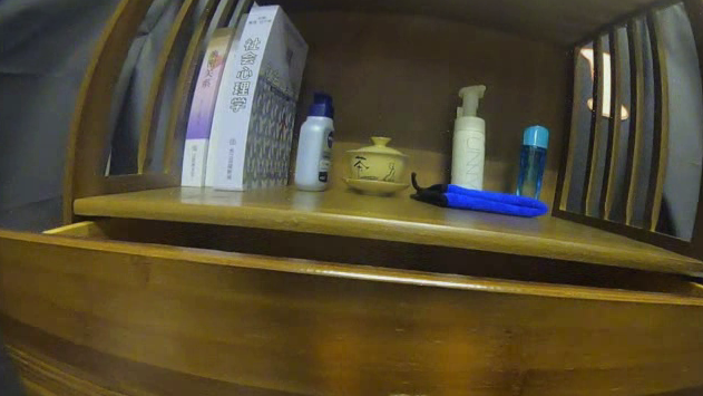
Find the depth of the blue folded cloth located at (490, 200). Measure in centimetres. Leave out the unit. Answer: 39.0
the white pump bottle located at (468, 142) or the point at (693, 305) nearer to camera Answer: point at (693, 305)
What is the distance between the camera and the blue cap located at (322, 106), in centimetres? Leave out the unit. Answer: 43.9
What is the direct line distance between the blue folded cloth located at (490, 200) and the white pump bottle located at (468, 142), in centimetres? Leave out the unit. Answer: 11.6
How far back from the lens is the small ceramic lidded pot located at (377, 165), in centimetres? Leave out the unit. Answer: 43.8
The point at (602, 71) closer than 90 centimeters to the lens? (Y/N) Answer: Y
Compute the depth of the point at (469, 180) in camera coordinates. Measure in centimetres. Leave out the unit. Answer: 46.2
